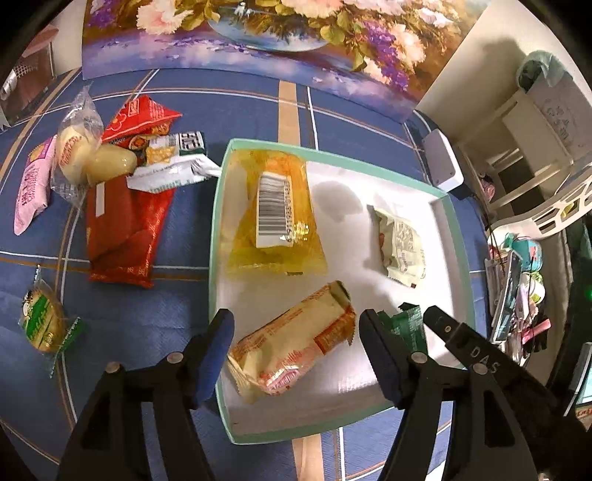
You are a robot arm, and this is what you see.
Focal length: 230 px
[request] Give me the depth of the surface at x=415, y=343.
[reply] It's 170 mm away.
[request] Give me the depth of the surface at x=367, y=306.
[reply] It's 194 mm away.
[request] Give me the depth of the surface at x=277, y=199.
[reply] It's 146 mm away.
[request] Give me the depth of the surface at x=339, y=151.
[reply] It's 247 mm away.
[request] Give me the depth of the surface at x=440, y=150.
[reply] It's 297 mm away.
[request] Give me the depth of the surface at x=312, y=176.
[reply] It's 215 mm away.
